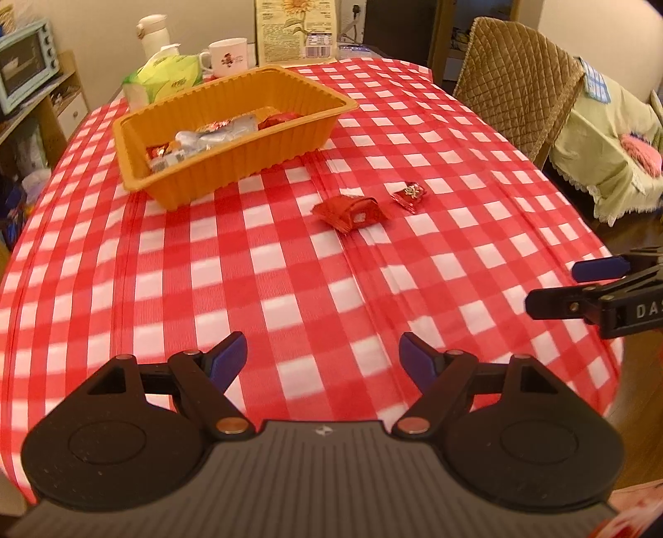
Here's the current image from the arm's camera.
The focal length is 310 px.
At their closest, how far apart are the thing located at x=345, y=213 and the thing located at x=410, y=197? about 3.3 cm
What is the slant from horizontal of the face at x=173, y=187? about 74°
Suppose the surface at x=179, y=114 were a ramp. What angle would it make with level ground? about 75°
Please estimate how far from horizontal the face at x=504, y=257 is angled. about 0°
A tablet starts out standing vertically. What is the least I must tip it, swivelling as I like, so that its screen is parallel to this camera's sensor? about 54°
